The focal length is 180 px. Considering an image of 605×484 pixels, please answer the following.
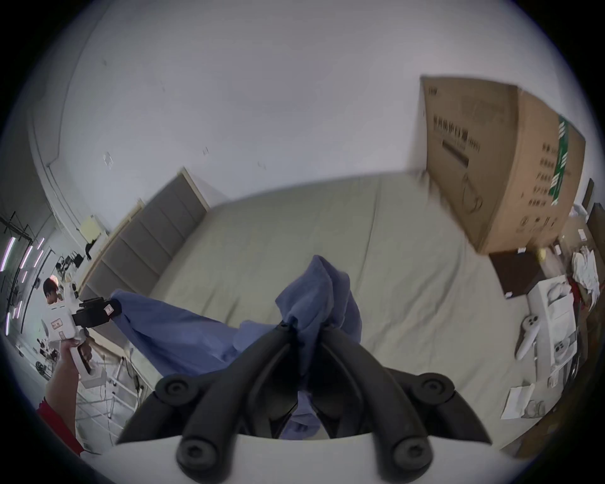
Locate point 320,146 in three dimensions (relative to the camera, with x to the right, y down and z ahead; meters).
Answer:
(0.093, -0.499, 0.841)

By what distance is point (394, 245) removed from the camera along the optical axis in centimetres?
52.1

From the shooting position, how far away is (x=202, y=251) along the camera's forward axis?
851mm

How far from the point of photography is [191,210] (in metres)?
1.099

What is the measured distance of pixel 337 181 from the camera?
2.989ft

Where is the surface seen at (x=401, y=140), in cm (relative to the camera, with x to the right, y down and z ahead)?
(49.7, -51.2, 71.7)

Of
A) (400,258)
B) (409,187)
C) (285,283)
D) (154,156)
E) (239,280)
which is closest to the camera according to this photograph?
(400,258)

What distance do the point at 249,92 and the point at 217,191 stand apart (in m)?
0.723

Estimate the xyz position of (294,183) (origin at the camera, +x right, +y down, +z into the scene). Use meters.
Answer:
(-0.046, -0.351, 1.033)

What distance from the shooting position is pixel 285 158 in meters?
0.925

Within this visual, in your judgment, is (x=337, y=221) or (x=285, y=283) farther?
(x=337, y=221)

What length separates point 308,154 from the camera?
2.910 feet

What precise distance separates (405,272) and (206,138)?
1220mm

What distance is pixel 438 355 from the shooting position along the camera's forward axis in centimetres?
27.0

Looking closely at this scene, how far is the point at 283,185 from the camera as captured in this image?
1058 mm

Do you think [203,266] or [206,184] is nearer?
[203,266]

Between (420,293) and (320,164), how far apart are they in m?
0.793

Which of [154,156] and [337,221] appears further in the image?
[154,156]

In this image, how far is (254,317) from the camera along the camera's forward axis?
494mm

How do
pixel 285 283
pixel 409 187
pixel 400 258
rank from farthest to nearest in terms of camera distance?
pixel 409 187 > pixel 285 283 > pixel 400 258

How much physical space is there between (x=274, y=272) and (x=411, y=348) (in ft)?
1.538

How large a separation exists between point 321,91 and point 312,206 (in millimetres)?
562

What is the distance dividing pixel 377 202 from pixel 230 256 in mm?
667
